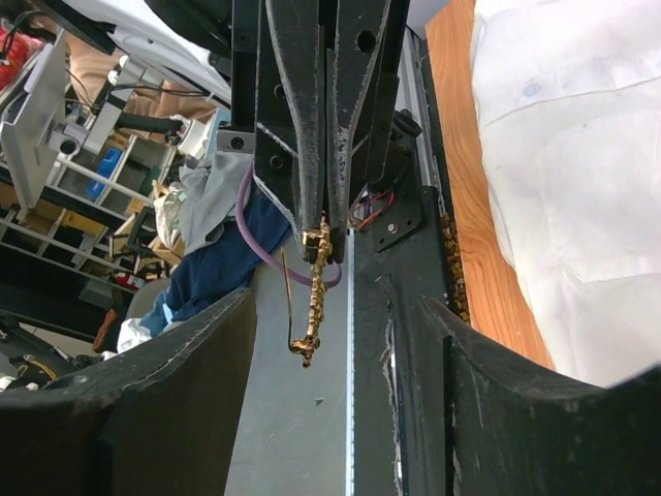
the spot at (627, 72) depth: 0.285 meters
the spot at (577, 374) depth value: 0.220 meters
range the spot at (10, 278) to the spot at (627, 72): 5.023 meters
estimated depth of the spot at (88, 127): 0.818 meters
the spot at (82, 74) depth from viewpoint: 0.806 meters
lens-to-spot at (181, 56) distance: 0.446 meters
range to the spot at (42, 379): 0.793 meters
